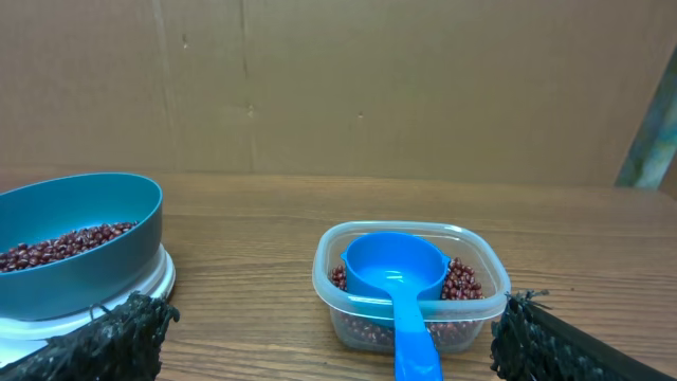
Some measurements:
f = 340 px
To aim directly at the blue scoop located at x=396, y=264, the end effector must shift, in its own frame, down.
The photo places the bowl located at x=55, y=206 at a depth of 14 inches.
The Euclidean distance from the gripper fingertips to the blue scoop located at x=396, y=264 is 10 inches.
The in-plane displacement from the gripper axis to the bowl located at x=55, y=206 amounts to 12 inches to the left and 4 inches down.
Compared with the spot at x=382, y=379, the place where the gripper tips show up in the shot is higher.
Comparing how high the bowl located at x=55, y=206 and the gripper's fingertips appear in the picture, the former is higher.
